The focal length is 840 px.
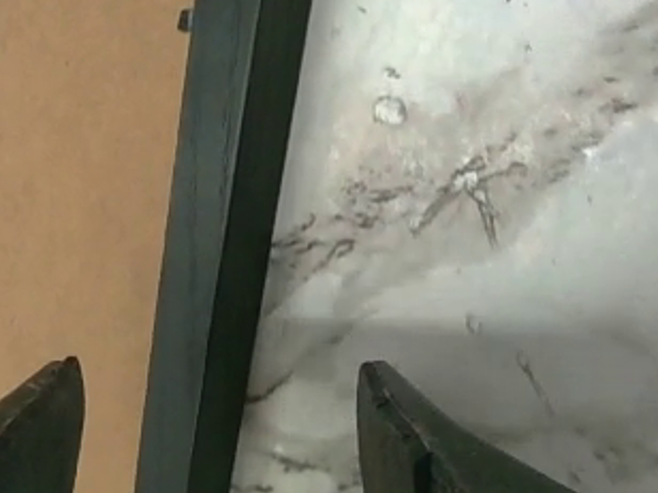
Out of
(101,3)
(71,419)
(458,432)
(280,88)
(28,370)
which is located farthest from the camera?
(28,370)

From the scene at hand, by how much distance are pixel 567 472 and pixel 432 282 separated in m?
0.038

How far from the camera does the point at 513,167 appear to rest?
0.138 m

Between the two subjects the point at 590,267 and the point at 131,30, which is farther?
the point at 131,30

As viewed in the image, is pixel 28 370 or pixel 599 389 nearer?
pixel 599 389

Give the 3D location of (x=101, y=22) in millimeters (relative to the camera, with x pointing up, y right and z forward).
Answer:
(48, -49, 179)

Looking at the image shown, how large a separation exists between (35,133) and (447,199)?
0.341 ft

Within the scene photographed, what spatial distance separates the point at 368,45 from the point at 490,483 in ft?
0.277

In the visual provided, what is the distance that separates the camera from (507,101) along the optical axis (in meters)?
0.137

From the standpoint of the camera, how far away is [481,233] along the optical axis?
143 mm

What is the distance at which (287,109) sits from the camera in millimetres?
158

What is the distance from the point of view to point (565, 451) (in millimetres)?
140

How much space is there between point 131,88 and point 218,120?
0.034m

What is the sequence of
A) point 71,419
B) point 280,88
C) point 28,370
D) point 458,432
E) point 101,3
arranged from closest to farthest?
point 458,432 < point 71,419 < point 280,88 < point 101,3 < point 28,370

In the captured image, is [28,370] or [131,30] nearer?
[131,30]

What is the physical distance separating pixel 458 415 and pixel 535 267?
3.0 centimetres

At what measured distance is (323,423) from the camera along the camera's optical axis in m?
0.166

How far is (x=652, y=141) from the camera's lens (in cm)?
12.6

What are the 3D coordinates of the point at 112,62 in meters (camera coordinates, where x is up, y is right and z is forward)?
(0.040, -0.047, 0.178)

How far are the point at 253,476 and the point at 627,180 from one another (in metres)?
0.098

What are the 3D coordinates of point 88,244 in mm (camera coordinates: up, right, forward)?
(0, -56, 190)

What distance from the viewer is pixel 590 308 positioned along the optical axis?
0.134 m

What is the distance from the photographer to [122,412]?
191 mm
